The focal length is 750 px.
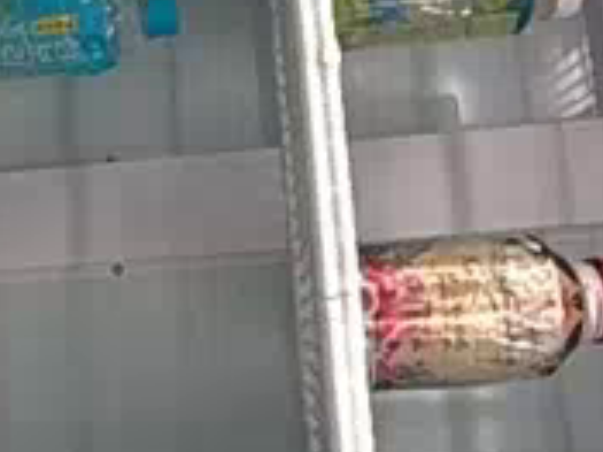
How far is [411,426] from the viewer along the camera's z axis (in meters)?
0.616

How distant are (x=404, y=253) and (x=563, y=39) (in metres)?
0.400

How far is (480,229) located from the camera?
614 mm

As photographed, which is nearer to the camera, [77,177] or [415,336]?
[415,336]

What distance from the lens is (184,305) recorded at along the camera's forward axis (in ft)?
2.022

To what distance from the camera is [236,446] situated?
603 millimetres

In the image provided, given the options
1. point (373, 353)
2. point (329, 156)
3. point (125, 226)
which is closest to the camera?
point (329, 156)

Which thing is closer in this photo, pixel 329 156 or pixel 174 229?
pixel 329 156

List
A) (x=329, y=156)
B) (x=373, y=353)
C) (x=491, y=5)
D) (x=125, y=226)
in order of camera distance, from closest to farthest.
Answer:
(x=329, y=156), (x=373, y=353), (x=491, y=5), (x=125, y=226)

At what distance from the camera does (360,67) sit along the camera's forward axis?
2.120 feet

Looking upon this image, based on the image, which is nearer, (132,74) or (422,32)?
(422,32)

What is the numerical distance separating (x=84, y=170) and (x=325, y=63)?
382mm

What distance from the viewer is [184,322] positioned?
61.5 cm

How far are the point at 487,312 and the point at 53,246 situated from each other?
401 millimetres

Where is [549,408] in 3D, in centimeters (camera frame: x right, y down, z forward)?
(19.3, 14.5, 62.2)

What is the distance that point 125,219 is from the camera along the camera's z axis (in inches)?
24.06

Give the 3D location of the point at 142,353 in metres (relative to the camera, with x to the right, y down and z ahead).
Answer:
(-0.132, 0.106, 0.611)

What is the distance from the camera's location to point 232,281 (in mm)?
620

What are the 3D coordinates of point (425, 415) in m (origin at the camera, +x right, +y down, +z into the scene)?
(0.097, 0.152, 0.618)

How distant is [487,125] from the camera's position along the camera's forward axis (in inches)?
25.32

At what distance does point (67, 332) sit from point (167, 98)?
0.716 feet

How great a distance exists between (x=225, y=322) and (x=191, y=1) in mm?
280

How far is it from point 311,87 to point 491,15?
242mm
